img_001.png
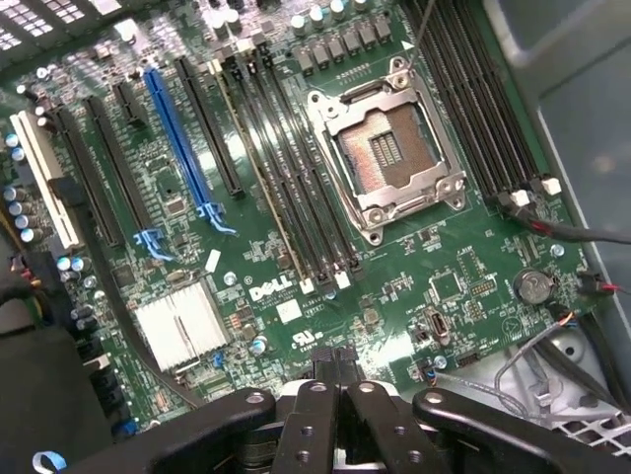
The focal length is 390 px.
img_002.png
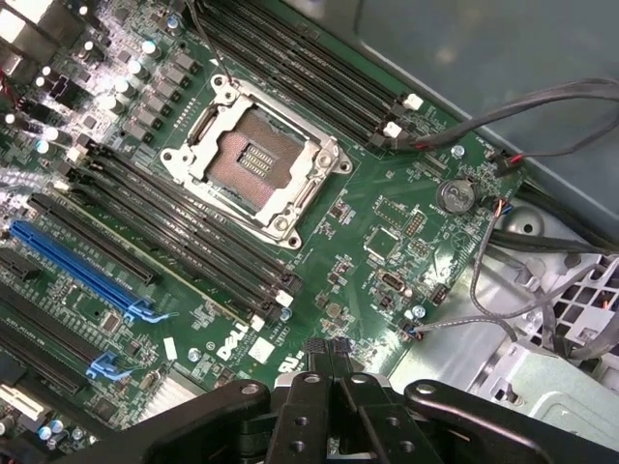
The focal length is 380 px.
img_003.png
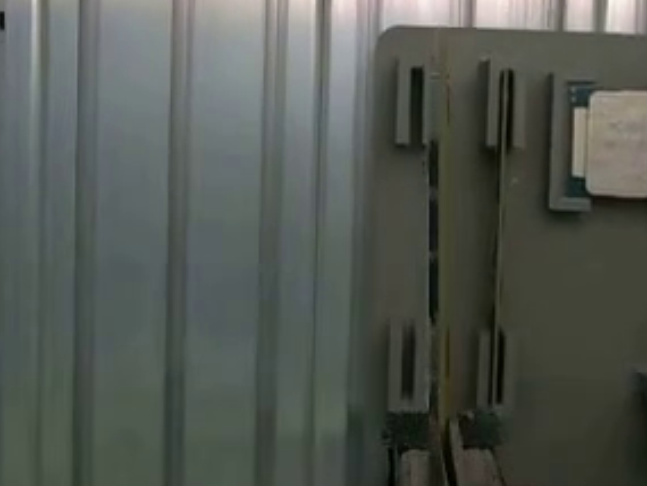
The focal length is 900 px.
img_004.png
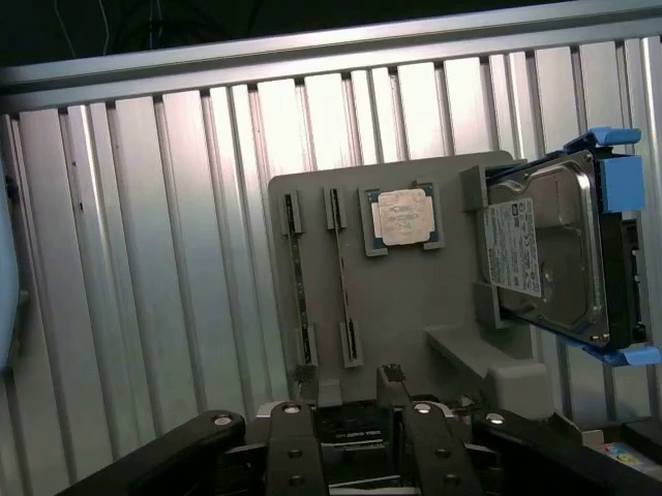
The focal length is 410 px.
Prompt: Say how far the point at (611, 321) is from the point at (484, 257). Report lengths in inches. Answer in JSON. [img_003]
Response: {"answer_in": 2.4}

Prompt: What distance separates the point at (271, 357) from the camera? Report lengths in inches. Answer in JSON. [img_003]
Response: {"answer_in": 15.6}

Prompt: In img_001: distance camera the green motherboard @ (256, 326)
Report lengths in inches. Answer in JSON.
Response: {"answer_in": 9.6}

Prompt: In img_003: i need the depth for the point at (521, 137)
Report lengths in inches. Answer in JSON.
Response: {"answer_in": 13.7}

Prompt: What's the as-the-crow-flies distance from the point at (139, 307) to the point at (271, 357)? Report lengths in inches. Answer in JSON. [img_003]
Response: {"answer_in": 2.4}

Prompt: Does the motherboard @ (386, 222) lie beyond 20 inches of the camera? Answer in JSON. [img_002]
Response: {"answer": false}

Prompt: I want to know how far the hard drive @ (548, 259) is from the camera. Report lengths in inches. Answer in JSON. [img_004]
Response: {"answer_in": 9.3}

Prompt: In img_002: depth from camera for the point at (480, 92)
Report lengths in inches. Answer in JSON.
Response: {"answer_in": 7.9}

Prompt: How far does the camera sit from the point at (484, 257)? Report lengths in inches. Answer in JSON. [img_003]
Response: {"answer_in": 14.8}

